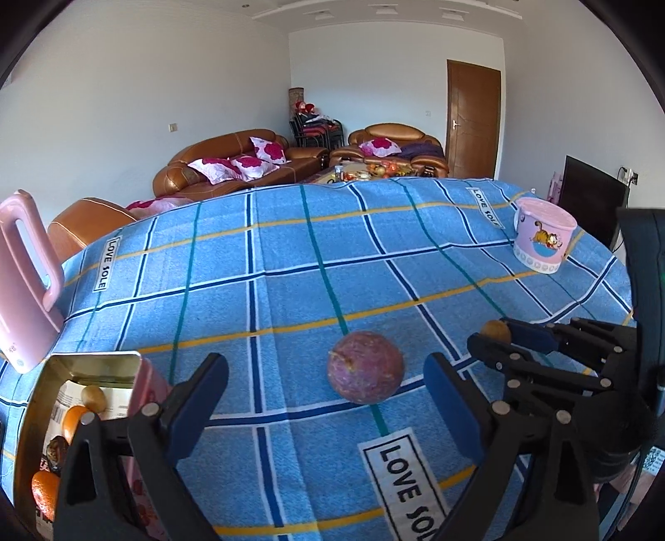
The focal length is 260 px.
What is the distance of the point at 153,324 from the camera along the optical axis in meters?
0.221

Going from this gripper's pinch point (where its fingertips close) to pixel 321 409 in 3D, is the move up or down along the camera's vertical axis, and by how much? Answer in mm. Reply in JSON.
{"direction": "down", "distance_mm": 49}

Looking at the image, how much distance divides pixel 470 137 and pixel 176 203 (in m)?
4.012

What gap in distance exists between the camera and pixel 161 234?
11.91 inches

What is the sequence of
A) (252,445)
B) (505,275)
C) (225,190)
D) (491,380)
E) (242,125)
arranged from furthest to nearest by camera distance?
(242,125)
(225,190)
(505,275)
(491,380)
(252,445)

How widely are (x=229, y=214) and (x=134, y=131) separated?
7.821 ft

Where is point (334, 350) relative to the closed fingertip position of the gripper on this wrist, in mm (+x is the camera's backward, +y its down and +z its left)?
(-22, 5, -6)

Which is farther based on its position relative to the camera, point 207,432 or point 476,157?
point 476,157

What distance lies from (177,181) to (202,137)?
86.2 cm

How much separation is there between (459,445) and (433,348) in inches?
5.24

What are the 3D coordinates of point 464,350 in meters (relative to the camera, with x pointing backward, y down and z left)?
(-0.184, 0.055, -0.115)

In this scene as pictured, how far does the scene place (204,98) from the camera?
2.063 meters

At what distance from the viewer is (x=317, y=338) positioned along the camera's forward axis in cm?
20.8

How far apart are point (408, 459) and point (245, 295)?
0.207 meters

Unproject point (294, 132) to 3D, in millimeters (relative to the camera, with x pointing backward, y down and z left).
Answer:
(-3418, -2348, 471)

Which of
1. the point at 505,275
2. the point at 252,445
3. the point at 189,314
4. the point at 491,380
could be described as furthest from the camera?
the point at 505,275

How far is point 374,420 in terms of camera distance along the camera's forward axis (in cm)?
14.9

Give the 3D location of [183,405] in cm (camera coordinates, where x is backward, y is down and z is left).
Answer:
(-7.1, 4.1, 4.9)

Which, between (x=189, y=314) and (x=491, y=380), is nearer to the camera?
(x=491, y=380)

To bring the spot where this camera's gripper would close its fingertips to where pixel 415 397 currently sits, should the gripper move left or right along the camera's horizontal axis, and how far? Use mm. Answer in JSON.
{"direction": "right", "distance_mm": 64}

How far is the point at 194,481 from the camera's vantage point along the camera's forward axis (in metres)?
0.110

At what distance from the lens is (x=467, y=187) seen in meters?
0.384

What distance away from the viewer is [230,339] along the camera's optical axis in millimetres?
206

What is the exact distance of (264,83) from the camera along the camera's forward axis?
9.217 ft

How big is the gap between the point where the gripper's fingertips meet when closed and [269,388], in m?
0.070

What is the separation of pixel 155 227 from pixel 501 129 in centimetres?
447.8

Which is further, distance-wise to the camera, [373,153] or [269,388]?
[373,153]
